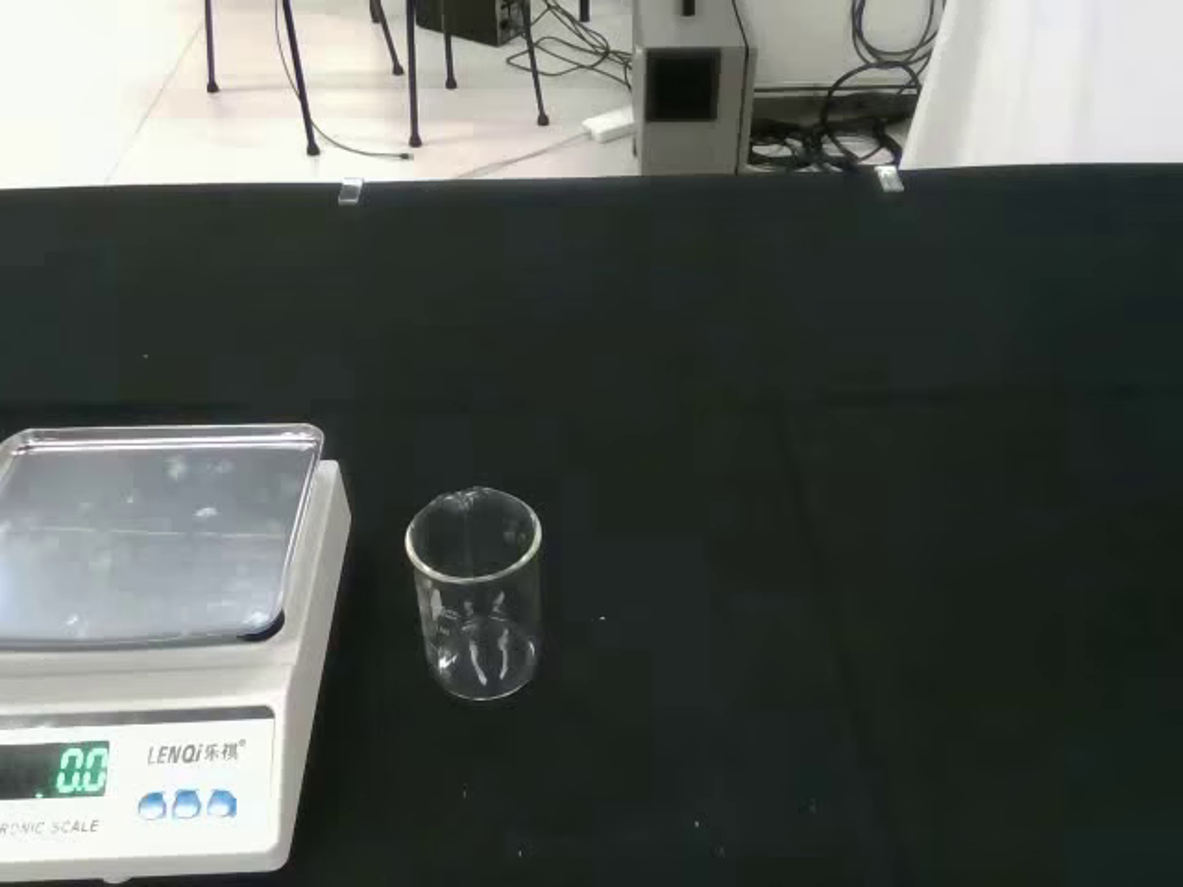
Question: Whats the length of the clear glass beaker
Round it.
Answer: Roughly 11 centimetres.

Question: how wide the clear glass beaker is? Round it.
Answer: My estimate is 6 centimetres.

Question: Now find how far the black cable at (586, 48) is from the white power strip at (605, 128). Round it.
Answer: I'd say 49 centimetres.

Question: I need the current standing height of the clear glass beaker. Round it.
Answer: It stands 10 centimetres high.

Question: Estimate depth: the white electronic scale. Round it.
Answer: About 57 centimetres from the camera.

